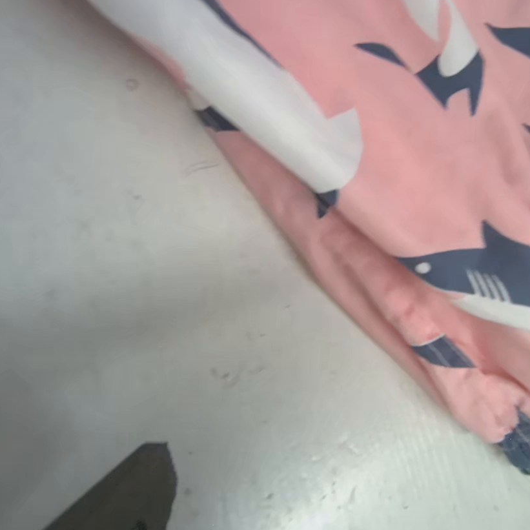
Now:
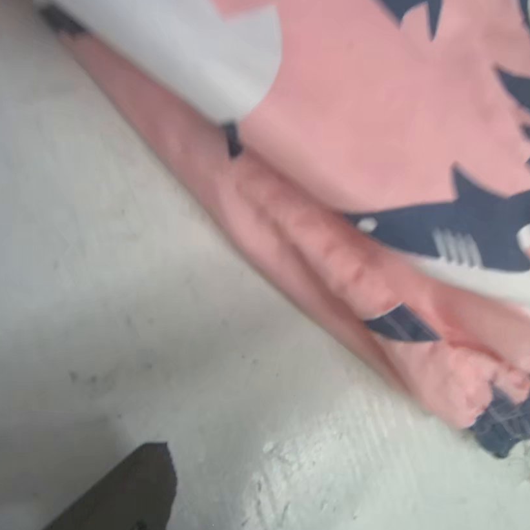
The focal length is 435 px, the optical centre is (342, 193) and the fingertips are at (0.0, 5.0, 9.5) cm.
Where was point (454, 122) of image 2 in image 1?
[486, 185]
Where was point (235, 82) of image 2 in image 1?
[335, 165]
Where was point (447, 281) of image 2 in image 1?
[481, 316]
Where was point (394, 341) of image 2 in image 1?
[436, 365]
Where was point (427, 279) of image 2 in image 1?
[466, 314]
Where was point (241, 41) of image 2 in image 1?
[338, 135]
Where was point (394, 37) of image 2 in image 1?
[441, 120]
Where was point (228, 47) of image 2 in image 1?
[330, 140]
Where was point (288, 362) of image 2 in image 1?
[356, 375]
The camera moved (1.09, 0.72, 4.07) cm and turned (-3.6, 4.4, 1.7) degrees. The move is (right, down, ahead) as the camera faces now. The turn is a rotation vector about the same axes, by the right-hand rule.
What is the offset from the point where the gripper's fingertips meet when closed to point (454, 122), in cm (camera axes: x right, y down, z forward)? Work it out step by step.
In image 1: (486, 185)
Lens distortion: small, but non-square pixels can throw off triangulation
Depth ≈ 13.7 cm
Right of the camera = (x − centre x) × depth / focal length = (454 − 342) × 13.7 / 435 = 3.5 cm
Down from the camera = (y − centre y) × depth / focal length = (122 − 193) × 13.7 / 435 = -2.2 cm
From the fingertips = (right, down, depth) − fingertips = (3.5, -2.2, 13.7) − (0.0, 5.0, 9.5) = (3.5, -7.2, 4.2) cm
Between the fingers? no
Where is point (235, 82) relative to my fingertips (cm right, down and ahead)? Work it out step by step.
In image 1: (335, 165)
Lens distortion: small
Corrected for the turn = (335, 165) rotated by (3.6, -4.4, -1.7) degrees = (300, 138)
Disparity in x = 300 − 235 = 65 px
Pixels from centre = 300 − 342 = -42 px
Depth = (focal length × move right − pixels from centre × move ahead) / disparity = (435 × 1.09 − (-42) × 4.07) / 65 = (474.15 − (-170.94)) / 65 = 645.09 / 65 = 9.9 cm
Right of the camera = (x − centre x) × depth / focal length = (235 − 342) × 9.9 / 435 = -2.4 cm
Down from the camera = (y − centre y) × depth / focal length = (82 − 193) × 9.9 / 435 = -2.5 cm
From the fingertips = (right, down, depth) − fingertips = (-2.4, -2.5, 9.9) − (0.0, 5.0, 9.5) = (-2.4, -7.5, 0.4) cm
Between the fingers? no
